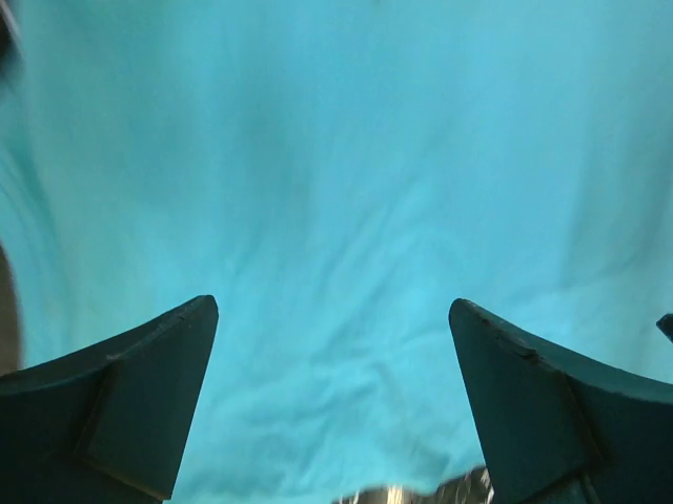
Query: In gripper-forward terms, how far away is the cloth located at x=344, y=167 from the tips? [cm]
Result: 14.4 centimeters.
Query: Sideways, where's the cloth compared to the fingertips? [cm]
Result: 0.5 centimeters to the right.
